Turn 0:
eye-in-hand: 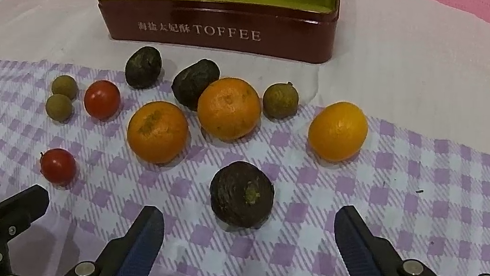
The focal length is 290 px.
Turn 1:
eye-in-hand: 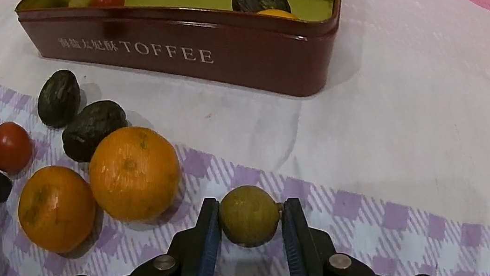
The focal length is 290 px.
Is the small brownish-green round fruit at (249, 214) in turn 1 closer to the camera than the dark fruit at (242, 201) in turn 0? Yes
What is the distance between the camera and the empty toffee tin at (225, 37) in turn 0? 0.238 metres
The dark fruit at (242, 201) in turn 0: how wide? 0.034 metres
